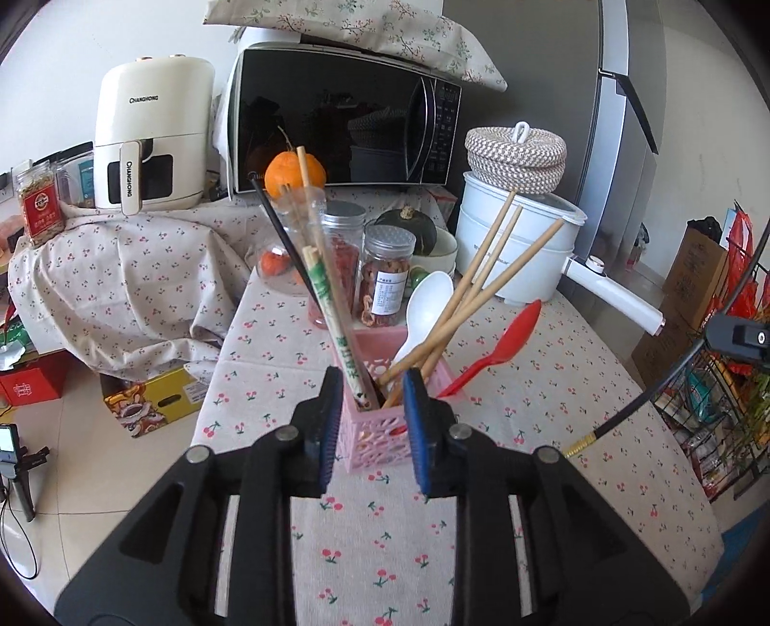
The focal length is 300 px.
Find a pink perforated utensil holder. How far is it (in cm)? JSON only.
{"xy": [373, 437], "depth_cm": 18.1}
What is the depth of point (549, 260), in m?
0.398
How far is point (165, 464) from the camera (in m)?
0.416
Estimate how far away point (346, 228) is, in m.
0.292
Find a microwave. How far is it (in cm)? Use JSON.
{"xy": [378, 120], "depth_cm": 46.3}
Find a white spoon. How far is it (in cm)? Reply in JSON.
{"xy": [429, 298], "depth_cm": 21.0}
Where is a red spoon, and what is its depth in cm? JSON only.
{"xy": [517, 333], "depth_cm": 14.9}
